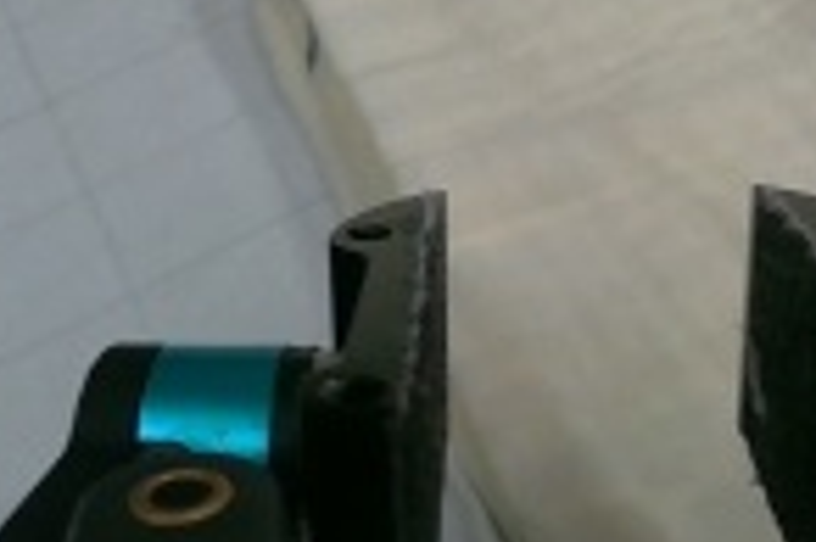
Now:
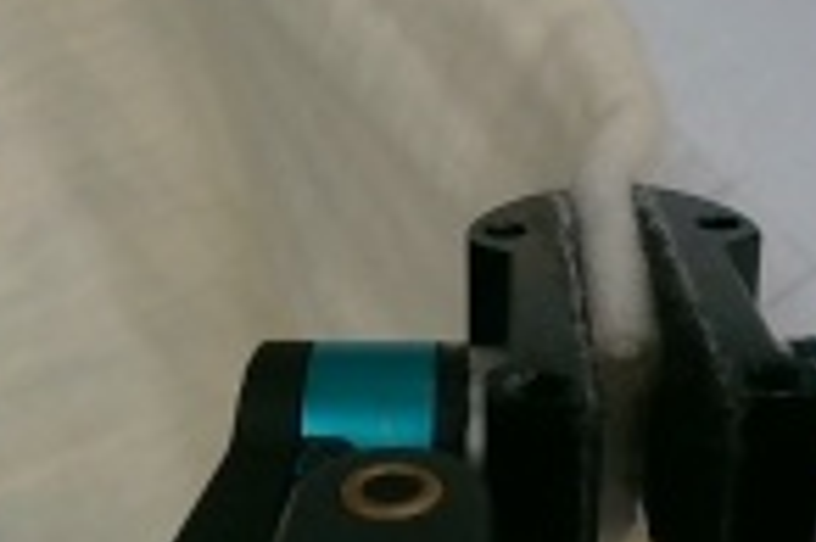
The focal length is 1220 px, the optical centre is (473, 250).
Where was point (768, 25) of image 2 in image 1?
out of view
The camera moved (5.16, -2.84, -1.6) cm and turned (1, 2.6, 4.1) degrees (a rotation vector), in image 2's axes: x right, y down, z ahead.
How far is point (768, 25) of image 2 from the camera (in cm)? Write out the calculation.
Match in image 1: out of view, so can't triangulate
Depth: about 19.7 cm
